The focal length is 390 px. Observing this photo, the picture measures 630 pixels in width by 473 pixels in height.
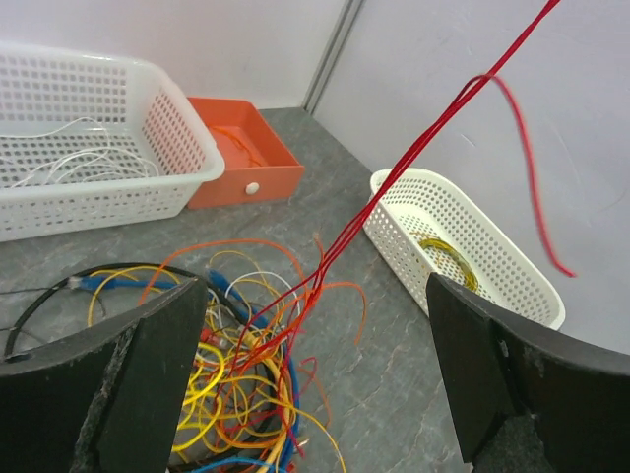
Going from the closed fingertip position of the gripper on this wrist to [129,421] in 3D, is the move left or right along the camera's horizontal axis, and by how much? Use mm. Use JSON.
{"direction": "left", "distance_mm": 43}

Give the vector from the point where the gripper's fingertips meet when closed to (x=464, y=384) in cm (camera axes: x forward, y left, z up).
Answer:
(-3.7, -4.4, -2.4)

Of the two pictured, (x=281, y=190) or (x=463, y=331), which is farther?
(x=281, y=190)

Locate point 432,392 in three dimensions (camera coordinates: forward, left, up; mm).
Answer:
(500, -146, -202)

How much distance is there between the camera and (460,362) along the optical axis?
0.379 feet

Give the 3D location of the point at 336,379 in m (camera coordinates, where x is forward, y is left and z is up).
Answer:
(0.455, -0.018, -0.168)

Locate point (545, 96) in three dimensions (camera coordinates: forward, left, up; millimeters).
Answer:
(628, -371, 233)

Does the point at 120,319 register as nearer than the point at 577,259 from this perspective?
Yes

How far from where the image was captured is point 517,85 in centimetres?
65.2

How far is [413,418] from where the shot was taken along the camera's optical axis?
46.2cm

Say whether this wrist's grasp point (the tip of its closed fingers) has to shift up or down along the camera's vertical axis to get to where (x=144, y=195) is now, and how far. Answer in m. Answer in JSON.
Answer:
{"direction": "up", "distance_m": 0.066}

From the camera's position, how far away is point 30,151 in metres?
0.489

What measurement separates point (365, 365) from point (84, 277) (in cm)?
33.7

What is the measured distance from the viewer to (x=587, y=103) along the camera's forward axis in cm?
59.5

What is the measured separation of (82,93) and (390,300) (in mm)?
531

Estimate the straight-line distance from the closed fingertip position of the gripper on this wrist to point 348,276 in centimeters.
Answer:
43.9

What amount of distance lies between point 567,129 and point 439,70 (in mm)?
251

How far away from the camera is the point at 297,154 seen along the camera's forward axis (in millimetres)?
764

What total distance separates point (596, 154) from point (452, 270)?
0.291 metres

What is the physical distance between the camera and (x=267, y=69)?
2.582 feet

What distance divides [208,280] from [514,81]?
0.595 m

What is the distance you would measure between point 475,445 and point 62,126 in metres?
0.627

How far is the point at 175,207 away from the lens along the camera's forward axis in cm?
49.1

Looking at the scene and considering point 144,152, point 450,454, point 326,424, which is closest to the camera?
point 326,424

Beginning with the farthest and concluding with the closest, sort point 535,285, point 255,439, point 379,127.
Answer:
point 379,127, point 535,285, point 255,439

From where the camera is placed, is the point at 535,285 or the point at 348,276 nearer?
the point at 348,276

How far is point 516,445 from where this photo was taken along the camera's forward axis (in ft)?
0.273
